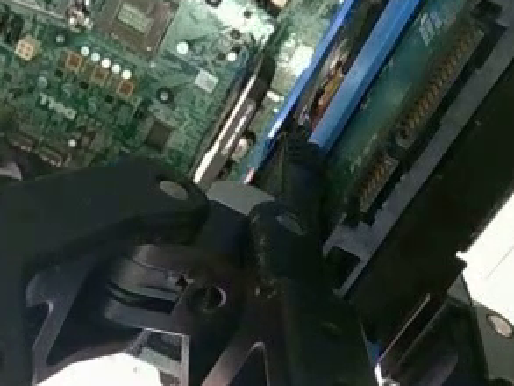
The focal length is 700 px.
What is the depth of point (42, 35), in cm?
44.8
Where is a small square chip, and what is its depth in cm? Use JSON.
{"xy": [137, 14], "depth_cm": 43.7}
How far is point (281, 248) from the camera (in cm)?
10.7
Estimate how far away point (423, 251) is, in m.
0.122
